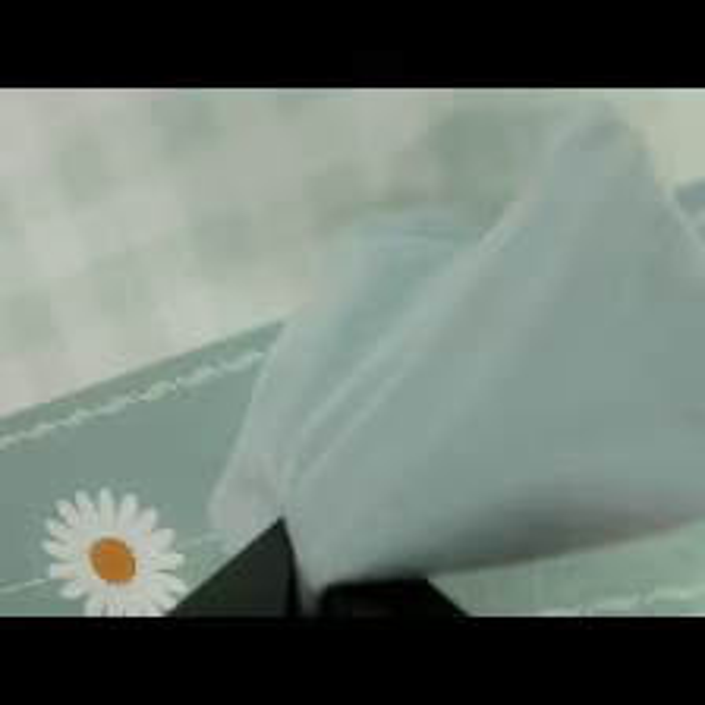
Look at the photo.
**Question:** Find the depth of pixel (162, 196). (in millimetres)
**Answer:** 494 millimetres.

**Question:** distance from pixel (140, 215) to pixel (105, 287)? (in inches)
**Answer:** 2.3 inches.

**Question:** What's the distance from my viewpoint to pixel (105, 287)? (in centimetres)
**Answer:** 52.1 centimetres.

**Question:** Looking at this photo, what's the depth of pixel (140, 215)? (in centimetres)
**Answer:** 50.2 centimetres.

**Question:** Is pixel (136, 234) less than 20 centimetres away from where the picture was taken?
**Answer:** No.

